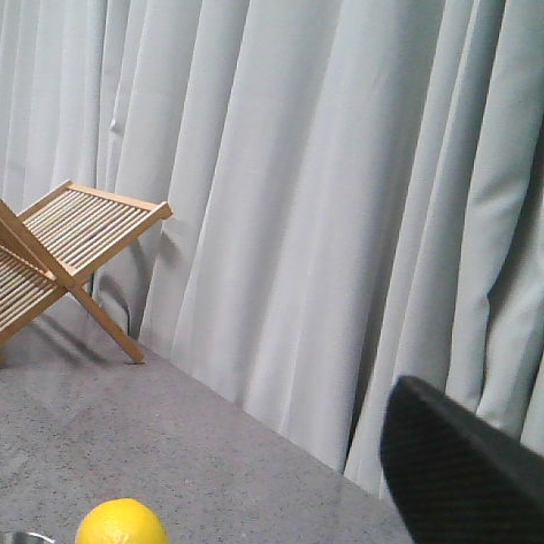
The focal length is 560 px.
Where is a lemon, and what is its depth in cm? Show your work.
Pixel: (120, 526)
Opposite edges: (81, 525), (161, 525)
Span in the image = 161 - 81 = 80 px
Physical span ≈ 5.5 cm
Depth = focal length * physical span / span in the image = 560 * 5.5 / 80 = 38.5 cm
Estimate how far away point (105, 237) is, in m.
0.93
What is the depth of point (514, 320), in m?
0.51
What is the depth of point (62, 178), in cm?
134.3
